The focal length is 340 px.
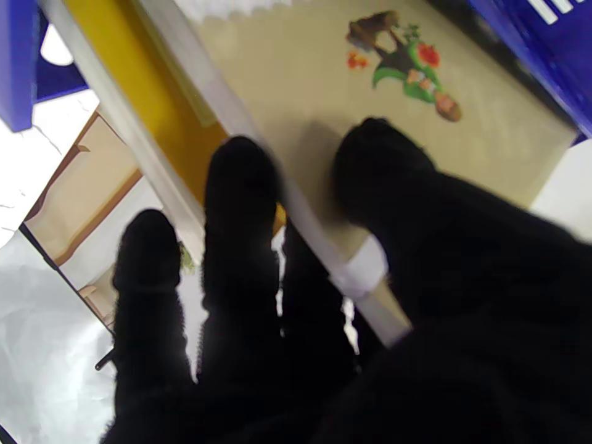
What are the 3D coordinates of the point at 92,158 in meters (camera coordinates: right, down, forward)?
(-0.315, -0.098, 0.487)

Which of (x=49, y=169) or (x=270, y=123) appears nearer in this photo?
(x=270, y=123)

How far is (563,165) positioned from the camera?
426 millimetres

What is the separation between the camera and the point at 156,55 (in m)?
0.10

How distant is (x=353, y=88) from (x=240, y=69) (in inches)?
1.63

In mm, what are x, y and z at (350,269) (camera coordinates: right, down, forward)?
(15, 13, 95)

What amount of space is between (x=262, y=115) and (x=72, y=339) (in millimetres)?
1235

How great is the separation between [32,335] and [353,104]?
1349mm

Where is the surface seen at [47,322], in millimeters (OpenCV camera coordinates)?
(-808, 326, 998)

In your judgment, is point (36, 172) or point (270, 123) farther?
point (36, 172)

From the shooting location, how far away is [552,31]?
0.680 feet

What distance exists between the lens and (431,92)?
13.9 cm

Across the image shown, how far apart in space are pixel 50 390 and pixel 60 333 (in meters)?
0.28

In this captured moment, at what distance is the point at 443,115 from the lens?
13.8 centimetres

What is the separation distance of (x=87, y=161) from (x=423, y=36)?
510 millimetres

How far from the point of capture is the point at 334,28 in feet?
0.41

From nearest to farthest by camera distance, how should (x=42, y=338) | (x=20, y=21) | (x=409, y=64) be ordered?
(x=20, y=21)
(x=409, y=64)
(x=42, y=338)

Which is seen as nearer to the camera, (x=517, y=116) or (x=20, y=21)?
(x=20, y=21)

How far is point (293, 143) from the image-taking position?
0.10 meters

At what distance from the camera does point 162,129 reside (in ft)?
0.34

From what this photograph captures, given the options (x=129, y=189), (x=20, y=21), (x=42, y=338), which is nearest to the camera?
(x=20, y=21)

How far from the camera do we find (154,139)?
0.333 ft

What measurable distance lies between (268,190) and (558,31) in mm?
218
